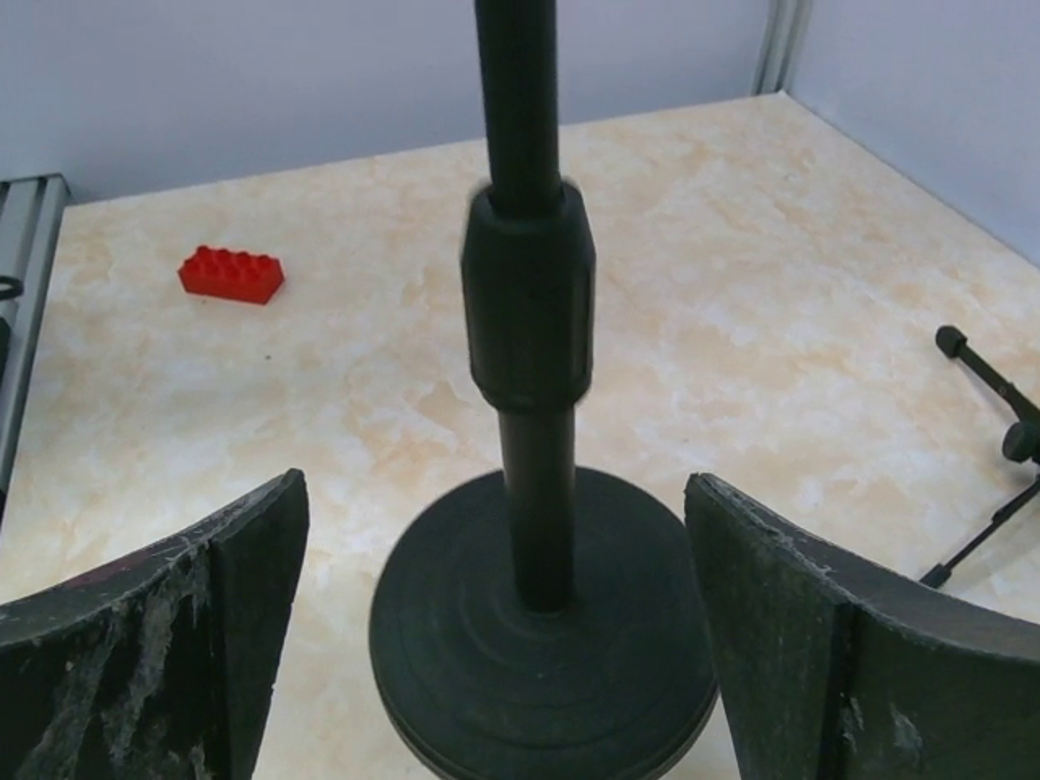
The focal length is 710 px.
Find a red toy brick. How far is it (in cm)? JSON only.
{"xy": [229, 277], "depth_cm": 48.9}
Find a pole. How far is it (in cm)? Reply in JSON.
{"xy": [524, 293], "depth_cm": 11.6}
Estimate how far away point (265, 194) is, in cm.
59.6
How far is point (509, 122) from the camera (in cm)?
10.2
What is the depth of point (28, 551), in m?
0.355
